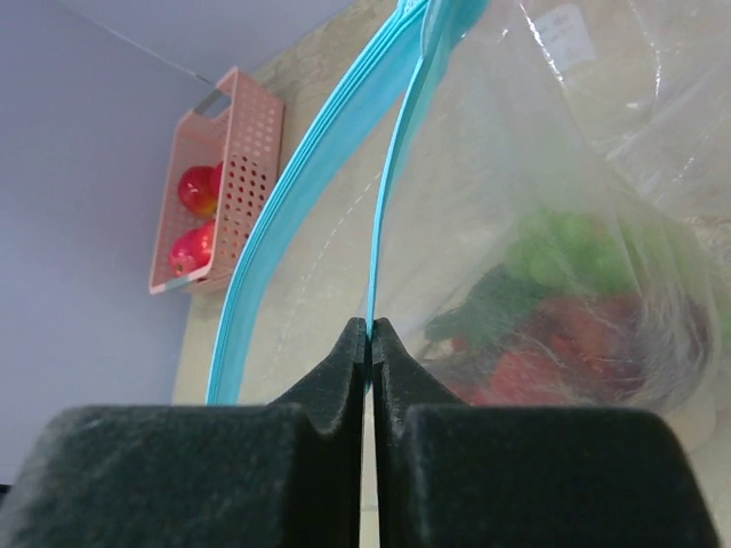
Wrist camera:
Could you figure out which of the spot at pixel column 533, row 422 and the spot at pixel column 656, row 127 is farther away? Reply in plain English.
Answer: The spot at pixel column 656, row 127 is more distant.
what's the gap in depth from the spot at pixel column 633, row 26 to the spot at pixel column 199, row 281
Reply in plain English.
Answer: 29.0 cm behind.
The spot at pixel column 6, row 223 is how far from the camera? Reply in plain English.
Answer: 61.8 cm.
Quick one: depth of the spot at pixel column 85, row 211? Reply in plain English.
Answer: Maybe 68.5 cm.
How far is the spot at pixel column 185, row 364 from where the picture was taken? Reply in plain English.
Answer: It's about 72.4 cm away.
